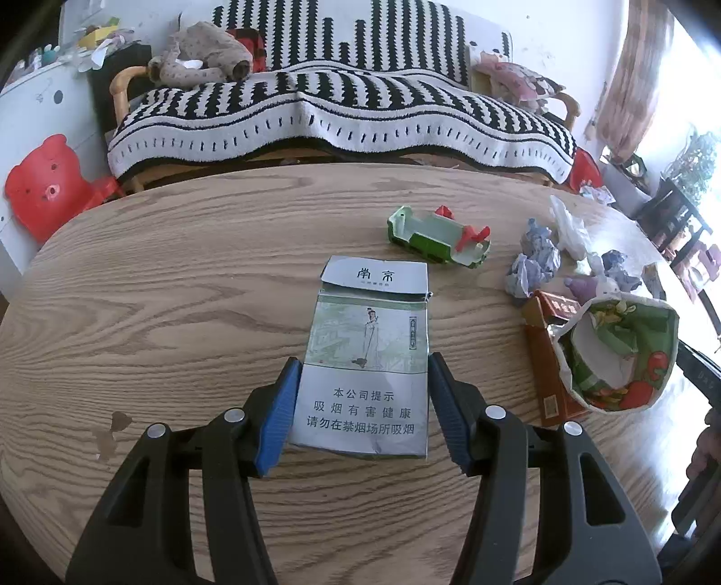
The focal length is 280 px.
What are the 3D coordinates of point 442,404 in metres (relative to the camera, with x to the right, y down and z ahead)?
(0.030, 0.041, 0.093)

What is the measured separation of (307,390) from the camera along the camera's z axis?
0.112m

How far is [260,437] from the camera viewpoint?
68mm

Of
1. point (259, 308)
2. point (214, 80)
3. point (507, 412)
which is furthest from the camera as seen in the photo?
point (214, 80)

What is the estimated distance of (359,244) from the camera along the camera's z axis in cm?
22.6

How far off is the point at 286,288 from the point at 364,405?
4.33 inches

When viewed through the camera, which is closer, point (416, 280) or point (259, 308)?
point (416, 280)

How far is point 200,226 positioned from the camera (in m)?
0.226

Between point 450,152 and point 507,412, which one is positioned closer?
point 507,412

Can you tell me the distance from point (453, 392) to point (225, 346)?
0.135m

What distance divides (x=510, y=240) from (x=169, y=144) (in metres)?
0.836

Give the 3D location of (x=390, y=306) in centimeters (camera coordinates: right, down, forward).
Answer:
(1.4, 0.7, 13.7)

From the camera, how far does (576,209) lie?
0.350m

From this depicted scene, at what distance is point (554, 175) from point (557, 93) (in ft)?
1.346

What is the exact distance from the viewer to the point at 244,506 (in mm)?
43

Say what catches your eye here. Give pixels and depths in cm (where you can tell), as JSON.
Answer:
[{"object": "wooden table", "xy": [180, 292], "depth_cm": 17.7}, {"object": "open printed snack bag", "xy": [630, 350]}, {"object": "flattened cigarette pack", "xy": [367, 360], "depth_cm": 12.0}, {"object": "red carton", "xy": [547, 350], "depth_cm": 14.7}]

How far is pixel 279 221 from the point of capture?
9.31 inches

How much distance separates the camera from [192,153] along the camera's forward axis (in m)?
0.597
